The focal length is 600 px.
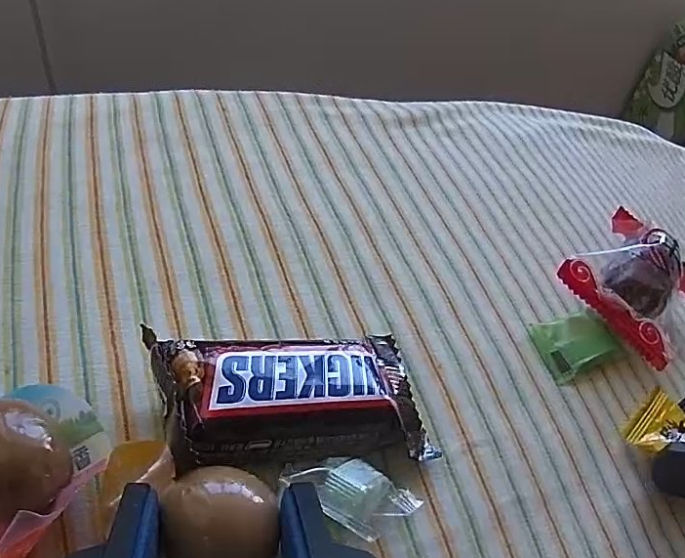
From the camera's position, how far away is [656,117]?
86.0 cm

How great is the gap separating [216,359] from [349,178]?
0.13 meters

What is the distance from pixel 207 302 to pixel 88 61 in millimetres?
473

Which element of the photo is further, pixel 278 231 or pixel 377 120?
pixel 377 120

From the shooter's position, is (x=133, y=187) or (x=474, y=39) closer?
(x=133, y=187)

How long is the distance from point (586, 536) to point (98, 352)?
15.1 centimetres

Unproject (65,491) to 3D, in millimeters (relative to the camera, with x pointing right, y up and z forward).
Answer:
(-58, -45, 112)

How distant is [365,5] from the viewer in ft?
2.02

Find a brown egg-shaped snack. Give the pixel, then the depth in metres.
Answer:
(221, 522), 0.109 metres

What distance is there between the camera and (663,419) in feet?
0.61

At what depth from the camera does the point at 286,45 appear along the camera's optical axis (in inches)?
24.11

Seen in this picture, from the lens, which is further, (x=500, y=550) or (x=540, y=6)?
(x=540, y=6)

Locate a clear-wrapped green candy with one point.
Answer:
(354, 484)

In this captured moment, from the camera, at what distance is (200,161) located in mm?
222

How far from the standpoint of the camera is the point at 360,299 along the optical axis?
7.68 inches

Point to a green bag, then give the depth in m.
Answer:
(682, 75), 0.797 m

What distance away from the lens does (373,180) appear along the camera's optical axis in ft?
0.81

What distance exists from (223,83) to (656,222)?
0.46 m

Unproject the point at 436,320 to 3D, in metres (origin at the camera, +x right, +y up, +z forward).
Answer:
(0.032, -0.013, 0.199)

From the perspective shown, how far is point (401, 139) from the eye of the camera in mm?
278
